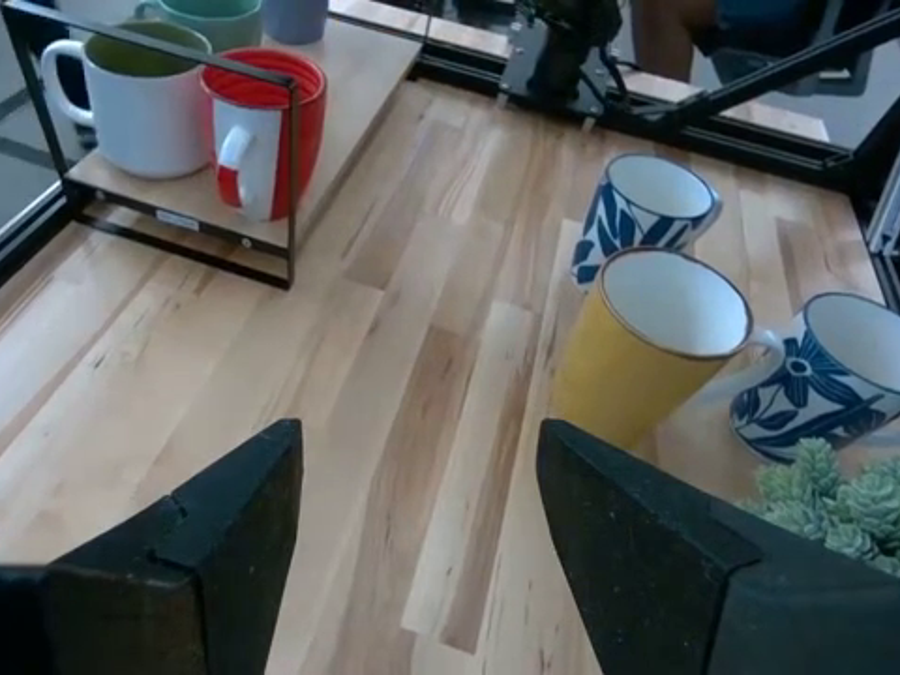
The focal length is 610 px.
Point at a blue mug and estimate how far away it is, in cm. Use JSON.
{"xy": [850, 330], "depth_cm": 40.6}
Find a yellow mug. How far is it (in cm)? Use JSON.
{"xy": [614, 375], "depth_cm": 38.0}
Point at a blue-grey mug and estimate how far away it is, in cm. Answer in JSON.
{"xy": [655, 207], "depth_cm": 47.4}
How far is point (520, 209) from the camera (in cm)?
60.9
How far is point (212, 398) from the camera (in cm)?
42.4
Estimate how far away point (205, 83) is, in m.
0.41
